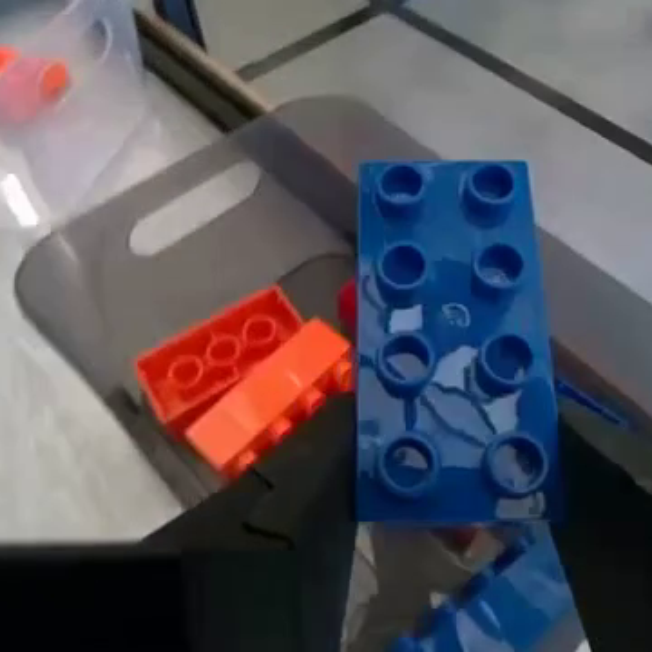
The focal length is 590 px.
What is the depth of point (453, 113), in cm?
148.2
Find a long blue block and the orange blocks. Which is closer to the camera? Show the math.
Long blue block: at (450, 335), depth ≈ 9.5 cm
Orange blocks: at (239, 370), depth ≈ 21.8 cm
Comparison: 9.5 < 21.8
Closer: long blue block
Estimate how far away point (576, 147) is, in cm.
140.3
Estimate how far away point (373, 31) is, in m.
1.695
